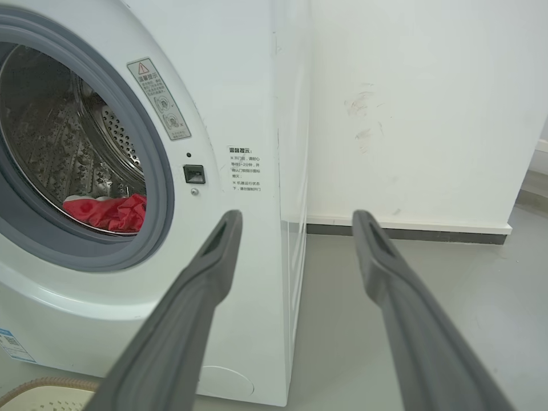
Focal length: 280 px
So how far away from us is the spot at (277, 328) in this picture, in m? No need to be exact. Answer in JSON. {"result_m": 0.41}
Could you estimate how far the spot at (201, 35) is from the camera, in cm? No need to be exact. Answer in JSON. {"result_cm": 24}
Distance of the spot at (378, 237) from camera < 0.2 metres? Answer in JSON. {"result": true}
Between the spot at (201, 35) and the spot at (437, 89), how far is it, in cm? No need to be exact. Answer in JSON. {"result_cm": 72}
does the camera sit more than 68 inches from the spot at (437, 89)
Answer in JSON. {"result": false}
